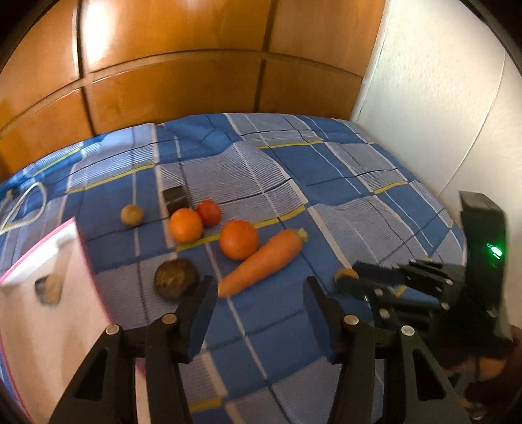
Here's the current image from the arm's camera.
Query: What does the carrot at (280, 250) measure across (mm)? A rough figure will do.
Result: Approximately 25 millimetres.
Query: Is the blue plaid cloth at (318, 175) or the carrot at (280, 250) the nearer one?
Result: The carrot.
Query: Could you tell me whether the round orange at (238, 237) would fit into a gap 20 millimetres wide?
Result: No.
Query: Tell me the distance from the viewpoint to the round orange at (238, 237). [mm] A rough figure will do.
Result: Approximately 185 millimetres.
